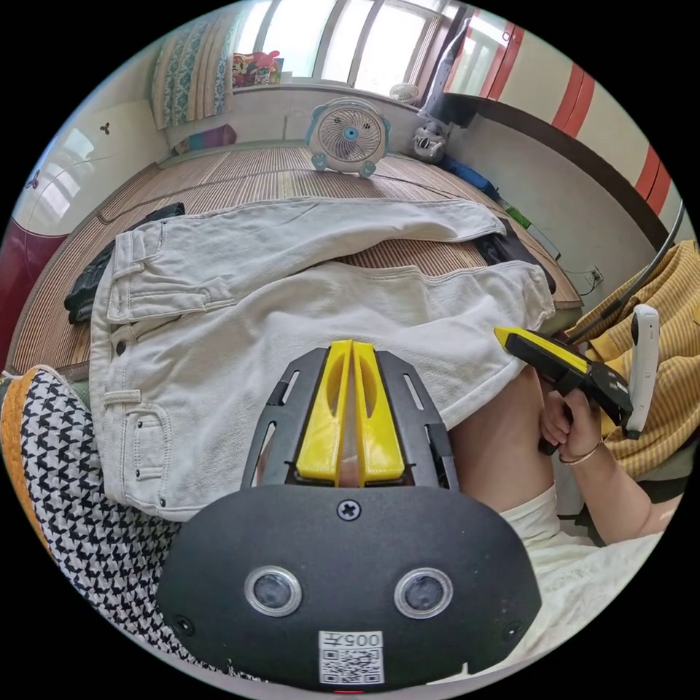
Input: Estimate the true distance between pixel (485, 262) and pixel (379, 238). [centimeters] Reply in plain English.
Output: Pixel (379, 238) lies at a distance from pixel (485, 262) of about 37.9 cm.
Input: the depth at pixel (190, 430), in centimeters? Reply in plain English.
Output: From where the picture was taken, pixel (190, 430) is about 18.4 cm away.
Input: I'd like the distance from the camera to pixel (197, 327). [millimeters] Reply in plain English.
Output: The distance from the camera to pixel (197, 327) is 246 mm.
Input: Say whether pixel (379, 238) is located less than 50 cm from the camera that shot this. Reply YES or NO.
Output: YES
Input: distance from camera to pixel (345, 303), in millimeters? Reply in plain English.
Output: From where the picture was taken, pixel (345, 303) is about 321 mm away.
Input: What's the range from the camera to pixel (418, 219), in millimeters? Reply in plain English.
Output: Pixel (418, 219) has a depth from the camera of 467 mm.
